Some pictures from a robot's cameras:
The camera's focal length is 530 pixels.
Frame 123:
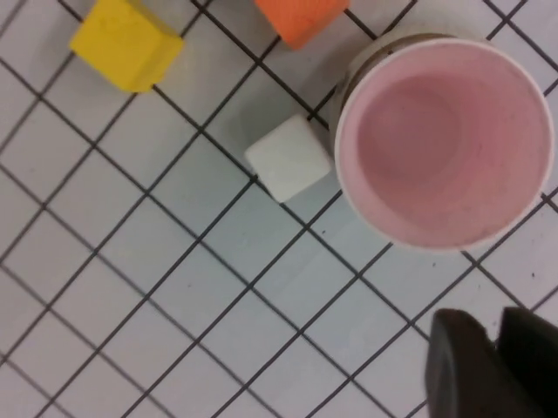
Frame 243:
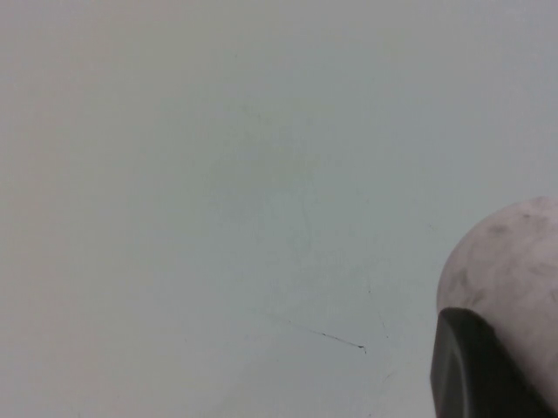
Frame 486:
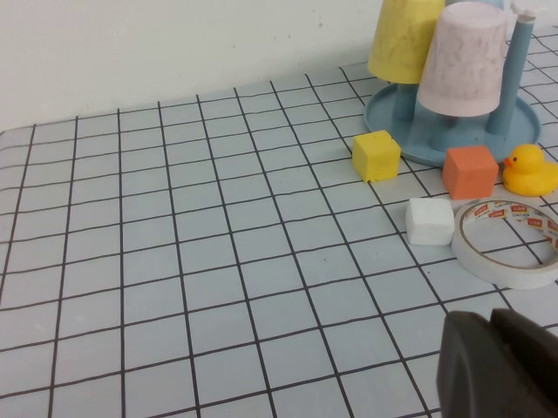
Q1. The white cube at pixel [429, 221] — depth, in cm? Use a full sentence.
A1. The distance from the camera to the white cube at pixel [429, 221] comes out to 43.6 cm.

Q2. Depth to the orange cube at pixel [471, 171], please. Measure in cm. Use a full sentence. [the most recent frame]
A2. The orange cube at pixel [471, 171] has a depth from the camera of 47.5 cm.

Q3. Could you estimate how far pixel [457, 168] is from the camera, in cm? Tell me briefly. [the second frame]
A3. Pixel [457, 168] is at a depth of 43.2 cm.

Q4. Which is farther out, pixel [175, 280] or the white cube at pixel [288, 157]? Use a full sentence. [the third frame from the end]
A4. As for pixel [175, 280] and the white cube at pixel [288, 157], the farther away is pixel [175, 280].

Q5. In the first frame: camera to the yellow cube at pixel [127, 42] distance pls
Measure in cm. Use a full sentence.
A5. Measured from the camera, the yellow cube at pixel [127, 42] is 25.7 cm away.

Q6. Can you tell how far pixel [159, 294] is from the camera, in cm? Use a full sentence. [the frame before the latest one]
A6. Relative to the camera, pixel [159, 294] sits at a depth of 39.5 cm.

